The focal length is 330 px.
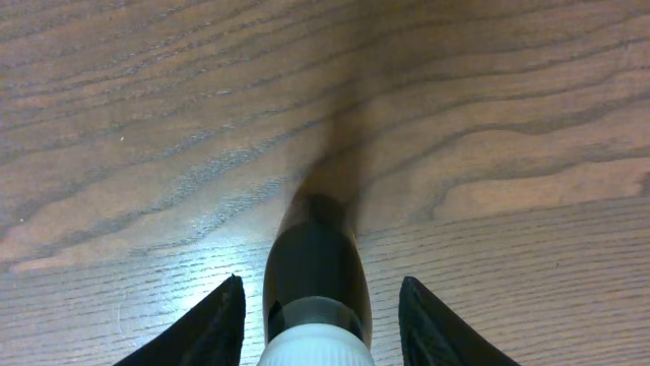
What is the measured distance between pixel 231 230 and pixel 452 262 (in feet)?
0.376

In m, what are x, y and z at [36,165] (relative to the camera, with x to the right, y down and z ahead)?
(-0.142, -0.008, 0.162)

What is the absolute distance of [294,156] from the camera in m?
0.159

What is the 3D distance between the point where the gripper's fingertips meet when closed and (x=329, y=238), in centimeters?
2.3

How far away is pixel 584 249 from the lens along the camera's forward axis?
0.550 feet

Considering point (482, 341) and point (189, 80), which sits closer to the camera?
point (482, 341)

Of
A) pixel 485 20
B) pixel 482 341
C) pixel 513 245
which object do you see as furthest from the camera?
pixel 513 245

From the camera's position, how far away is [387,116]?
0.155 meters

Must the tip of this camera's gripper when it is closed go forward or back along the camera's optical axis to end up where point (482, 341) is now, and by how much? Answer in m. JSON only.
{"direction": "back", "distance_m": 0.034}

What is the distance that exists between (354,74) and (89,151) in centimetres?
13.4

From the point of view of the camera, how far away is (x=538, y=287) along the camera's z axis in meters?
0.172

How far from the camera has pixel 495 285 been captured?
6.76 inches

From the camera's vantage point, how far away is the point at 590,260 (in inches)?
6.64

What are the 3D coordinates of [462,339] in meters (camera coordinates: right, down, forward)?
(0.026, 0.029, 0.061)

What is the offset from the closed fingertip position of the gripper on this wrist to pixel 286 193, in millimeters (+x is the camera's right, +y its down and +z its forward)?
(-17, -29, 68)

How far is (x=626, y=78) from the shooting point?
151mm

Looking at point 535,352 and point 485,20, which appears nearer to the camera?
point 485,20

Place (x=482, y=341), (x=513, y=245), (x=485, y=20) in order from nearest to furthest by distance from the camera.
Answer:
(x=482, y=341)
(x=485, y=20)
(x=513, y=245)

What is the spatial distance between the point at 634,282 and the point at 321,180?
0.565 feet

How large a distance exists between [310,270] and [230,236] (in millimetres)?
84

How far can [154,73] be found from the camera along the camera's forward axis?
0.503ft

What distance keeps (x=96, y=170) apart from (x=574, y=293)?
254 mm

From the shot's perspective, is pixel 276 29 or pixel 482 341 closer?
pixel 482 341

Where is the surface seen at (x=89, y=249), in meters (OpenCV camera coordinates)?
(-0.121, 0.035, 0.170)

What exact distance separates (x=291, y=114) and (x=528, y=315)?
16.4 cm

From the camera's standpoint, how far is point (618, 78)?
151 millimetres

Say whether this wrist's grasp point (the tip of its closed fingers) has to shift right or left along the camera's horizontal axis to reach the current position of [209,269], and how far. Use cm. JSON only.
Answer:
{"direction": "left", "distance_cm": 5.8}
